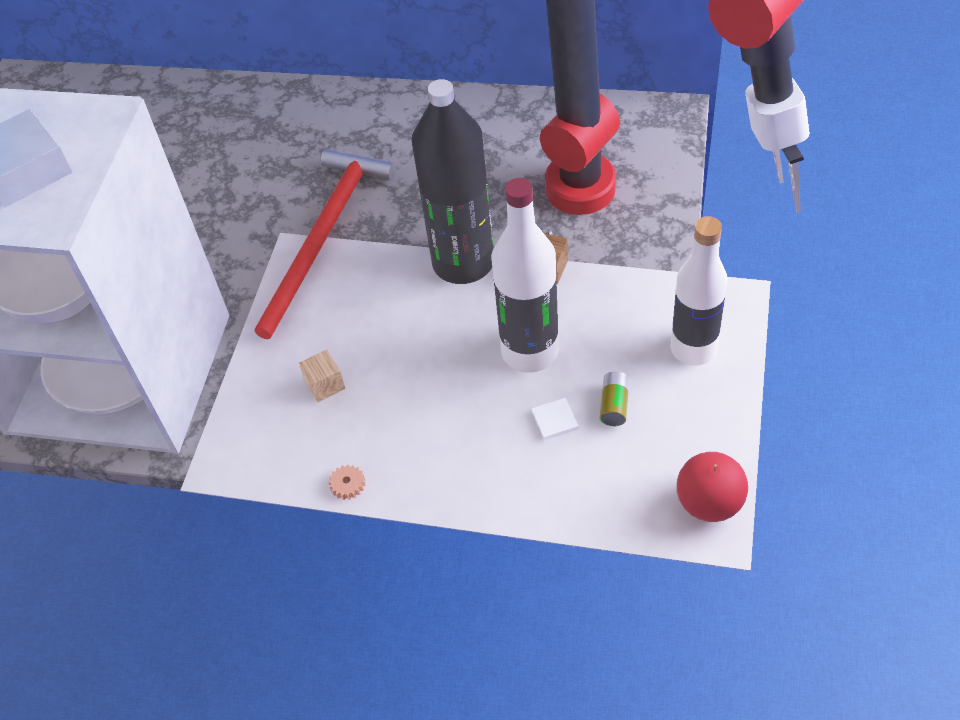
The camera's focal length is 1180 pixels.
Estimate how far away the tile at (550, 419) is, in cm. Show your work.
Physical size ≈ 4.5 cm
Edges: (538, 424), (572, 413)
Apparent size = √((572 - 538)² + (424 - 413)²) = 36 px
Depth = focal length × physical size / apparent size = 1180 × 4.5 / 36 = 147.5 cm
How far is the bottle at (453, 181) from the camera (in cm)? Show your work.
Physical size ≈ 8.4 cm
Edges: (419, 185), (486, 178)
Apparent size = √((486 - 419)² + (185 - 178)²) = 67 px
Depth = focal length × physical size / apparent size = 1180 × 8.4 / 67 = 147.9 cm
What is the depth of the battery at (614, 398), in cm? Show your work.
Physical size ≈ 6.8 cm
Edges: (612, 425), (617, 372)
Apparent size = √((617 - 612)² + (425 - 372)²) = 53 px
Depth = focal length × physical size / apparent size = 1180 × 6.8 / 53 = 151.4 cm
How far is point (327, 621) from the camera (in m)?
2.286
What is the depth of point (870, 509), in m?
2.339
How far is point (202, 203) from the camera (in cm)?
175.5
